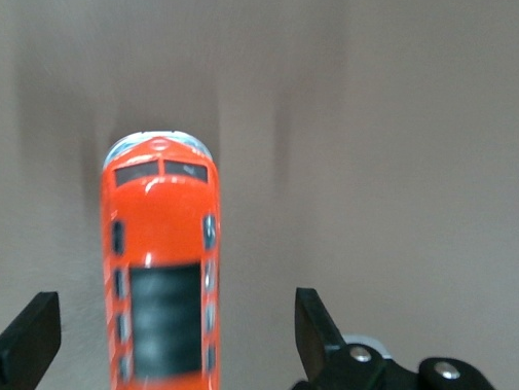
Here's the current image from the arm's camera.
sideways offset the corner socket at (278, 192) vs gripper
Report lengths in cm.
This image doesn't seem to have a corner socket in it.
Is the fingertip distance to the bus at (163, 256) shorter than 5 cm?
Yes.
